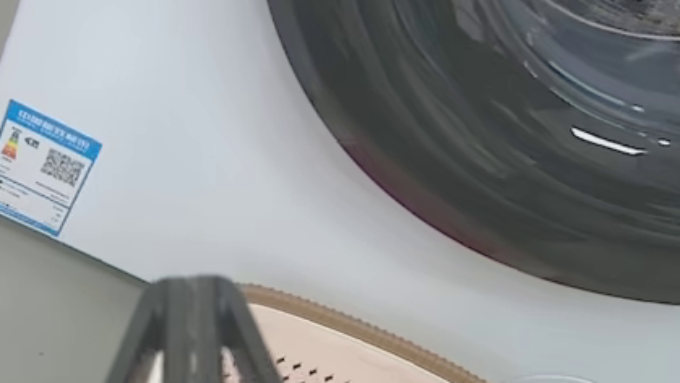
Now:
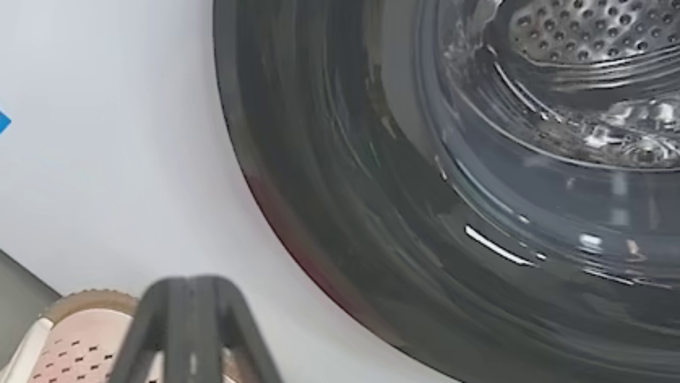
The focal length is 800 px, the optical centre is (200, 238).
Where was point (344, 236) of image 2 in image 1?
[458, 177]
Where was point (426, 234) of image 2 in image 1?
[533, 150]
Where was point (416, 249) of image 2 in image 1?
[537, 172]
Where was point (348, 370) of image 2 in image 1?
[498, 314]
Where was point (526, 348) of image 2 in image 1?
out of view
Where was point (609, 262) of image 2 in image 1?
out of view
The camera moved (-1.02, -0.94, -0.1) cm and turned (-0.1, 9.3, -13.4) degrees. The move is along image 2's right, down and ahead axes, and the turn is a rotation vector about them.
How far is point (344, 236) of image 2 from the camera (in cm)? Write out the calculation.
Match in image 1: (458, 177)
Lens distortion: small
Corrected for the turn = (458, 177) rotated by (0.1, -9.3, 13.4) degrees = (329, 222)
Disparity in x = 329 − 344 = -15 px
Pixels from centre = 329 − 200 = 129 px
Depth = (focal length × move right − pixels from centre × move ahead) ÷ disparity = (800 × (-1.02) − 129 × (-0.1)) ÷ (-15) = (-816 − (-12.9)) ÷ (-15) = -803.1 ÷ (-15) = 53.5 cm
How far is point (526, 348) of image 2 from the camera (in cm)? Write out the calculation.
Match in image 1: out of view, so can't triangulate
Depth by eye ≈ 54.0 cm
